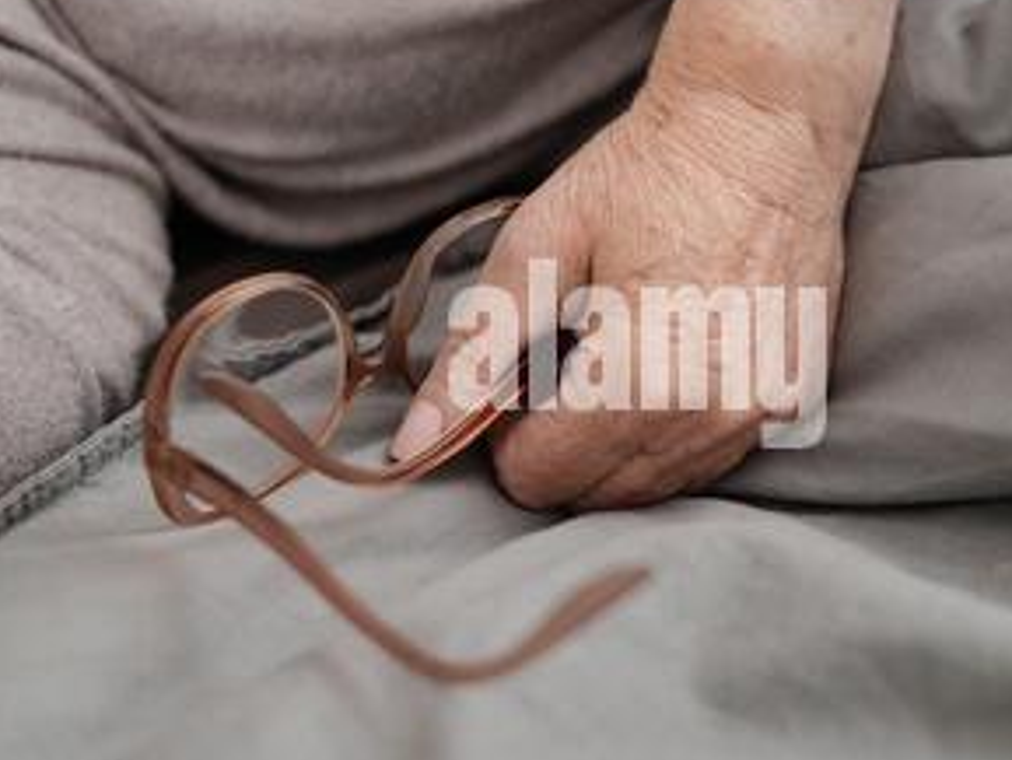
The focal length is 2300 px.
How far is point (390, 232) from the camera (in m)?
0.637
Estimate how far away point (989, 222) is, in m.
0.525
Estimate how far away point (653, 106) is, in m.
0.560
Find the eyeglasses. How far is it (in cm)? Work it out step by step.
Pixel: (292, 415)
Endpoints: (183, 316), (558, 642)
Span in the image = √((558 − 183)² + (642 − 316)²) = 497 px
Real span ≈ 12.0 cm
Distance from the camera = focal length × real span ÷ span in the image = 2300 × 12.0 ÷ 497 = 55.5 cm
